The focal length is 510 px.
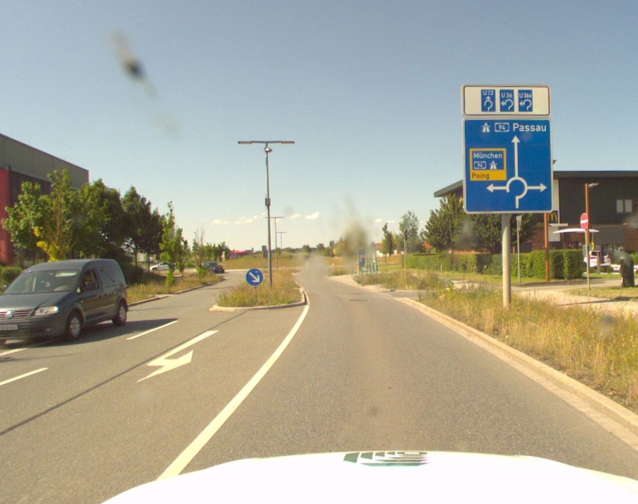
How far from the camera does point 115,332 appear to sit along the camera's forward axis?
521 inches

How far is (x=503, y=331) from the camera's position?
9.30 meters

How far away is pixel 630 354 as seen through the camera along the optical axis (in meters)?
6.04

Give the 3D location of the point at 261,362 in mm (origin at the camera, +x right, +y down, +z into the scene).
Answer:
(-815, 1677, 8009)

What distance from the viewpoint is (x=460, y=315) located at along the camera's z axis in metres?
12.2

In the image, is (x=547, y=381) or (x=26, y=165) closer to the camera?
(x=547, y=381)

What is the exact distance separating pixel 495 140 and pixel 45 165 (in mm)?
48929

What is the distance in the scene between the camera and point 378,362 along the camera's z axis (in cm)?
764

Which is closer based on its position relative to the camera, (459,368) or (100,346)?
(459,368)

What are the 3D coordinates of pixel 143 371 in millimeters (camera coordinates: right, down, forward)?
(-2490, 1729, 7862)

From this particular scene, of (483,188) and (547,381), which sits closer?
(547,381)

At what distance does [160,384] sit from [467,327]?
6.30m

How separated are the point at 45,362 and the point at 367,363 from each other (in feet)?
17.7

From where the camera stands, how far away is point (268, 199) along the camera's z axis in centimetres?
2392

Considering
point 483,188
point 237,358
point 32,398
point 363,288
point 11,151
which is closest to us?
point 32,398

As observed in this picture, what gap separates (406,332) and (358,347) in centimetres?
201

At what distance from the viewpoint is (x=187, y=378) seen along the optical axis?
23.4ft

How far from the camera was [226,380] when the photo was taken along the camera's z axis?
22.6 ft

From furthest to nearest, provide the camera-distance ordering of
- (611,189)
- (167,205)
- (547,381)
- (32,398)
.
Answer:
1. (611,189)
2. (167,205)
3. (32,398)
4. (547,381)

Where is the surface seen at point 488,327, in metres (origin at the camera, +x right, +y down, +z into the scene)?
(3.37, 1.46, 9.71)

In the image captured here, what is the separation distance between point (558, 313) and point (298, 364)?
6.13 metres

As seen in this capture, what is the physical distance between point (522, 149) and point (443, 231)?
99.0ft

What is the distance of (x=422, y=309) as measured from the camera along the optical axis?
15775 mm
